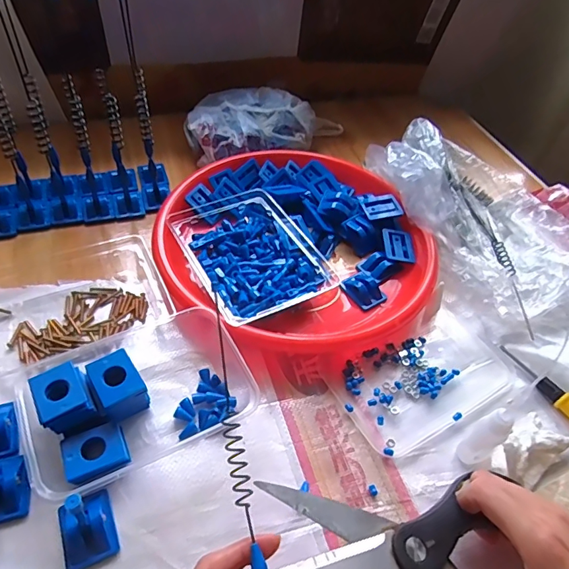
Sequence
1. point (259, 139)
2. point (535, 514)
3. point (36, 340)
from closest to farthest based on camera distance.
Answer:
point (535, 514) → point (36, 340) → point (259, 139)

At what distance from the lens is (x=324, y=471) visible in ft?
1.164

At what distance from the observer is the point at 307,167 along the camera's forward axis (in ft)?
1.873

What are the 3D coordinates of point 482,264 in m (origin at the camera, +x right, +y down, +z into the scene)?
(0.220, -0.022, 0.497)

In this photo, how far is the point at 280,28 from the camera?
69.6 cm

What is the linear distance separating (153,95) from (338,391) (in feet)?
1.831

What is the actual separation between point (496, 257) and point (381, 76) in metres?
0.440

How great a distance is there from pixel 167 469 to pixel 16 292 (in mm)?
240

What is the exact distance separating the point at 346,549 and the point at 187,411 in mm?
164

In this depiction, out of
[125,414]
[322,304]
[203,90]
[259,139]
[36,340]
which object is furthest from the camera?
[203,90]

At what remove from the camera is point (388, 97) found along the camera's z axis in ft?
2.649

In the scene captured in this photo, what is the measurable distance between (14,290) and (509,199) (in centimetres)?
58.4

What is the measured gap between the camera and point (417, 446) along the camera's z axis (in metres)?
0.374

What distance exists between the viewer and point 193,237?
0.506m

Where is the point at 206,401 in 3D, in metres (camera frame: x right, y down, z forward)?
(-0.066, 0.099, 0.379)

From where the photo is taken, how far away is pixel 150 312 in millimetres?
442

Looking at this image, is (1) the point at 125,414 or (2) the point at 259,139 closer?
(1) the point at 125,414

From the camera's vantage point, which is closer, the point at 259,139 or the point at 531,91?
the point at 259,139

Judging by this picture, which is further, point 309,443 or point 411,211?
point 411,211

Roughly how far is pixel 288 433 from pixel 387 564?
0.417ft

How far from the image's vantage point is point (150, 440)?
14.21 inches

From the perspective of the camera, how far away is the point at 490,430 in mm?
337

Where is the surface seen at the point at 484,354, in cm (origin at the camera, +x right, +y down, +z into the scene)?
(19.7, 6.9, 44.2)
